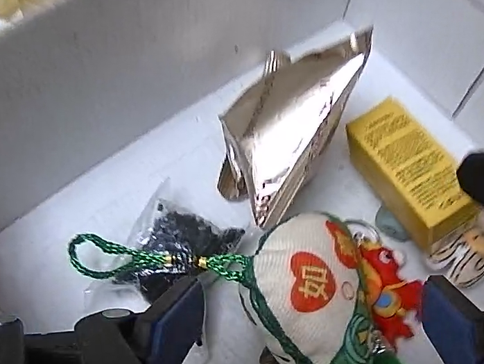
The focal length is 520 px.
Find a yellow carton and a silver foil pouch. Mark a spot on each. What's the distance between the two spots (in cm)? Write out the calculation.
Yellow carton: pixel (409, 171), depth ≈ 23.4 cm
Silver foil pouch: pixel (286, 117), depth ≈ 23.2 cm
Gap in the image plane ≈ 6.1 cm
Depth gap = 23.4 - 23.2 = 0.2 cm
Straight-line distance = sqrt(gap in the image plane^2 + depth gap^2) = sqrt(6.1^2 + 0.2^2) = 6.1 cm
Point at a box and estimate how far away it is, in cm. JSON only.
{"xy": [43, 136], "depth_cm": 21.1}
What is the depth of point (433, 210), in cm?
22.2
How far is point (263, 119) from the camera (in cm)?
23.6
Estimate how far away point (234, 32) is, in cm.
26.9
